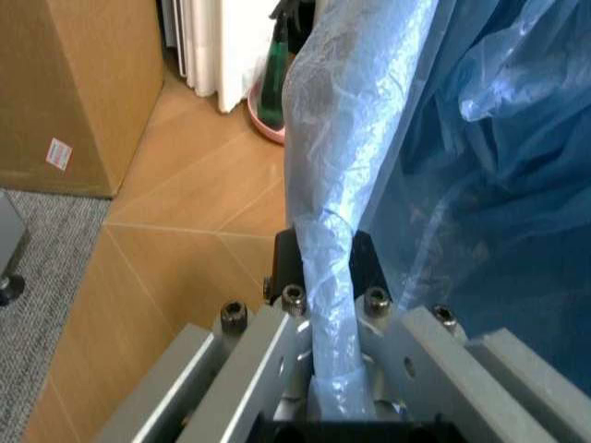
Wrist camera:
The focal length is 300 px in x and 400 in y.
- At what distance from the camera does the surface at column 540, row 62 appear?
- Approximately 14.6 cm
- Which has the larger distance to the camera, the surface at column 519, row 102 or the surface at column 218, row 302?
- The surface at column 218, row 302
- How far does the surface at column 467, row 99 lie from the point of view of this shot?
- Approximately 15.6 cm
- Depth estimate for the surface at column 527, row 85, please.
- Approximately 14.9 cm
- How far away from the viewer does the surface at column 528, row 78 sit?
- Approximately 14.8 cm
- Estimate depth: the surface at column 500, row 90.
- Approximately 15.3 cm
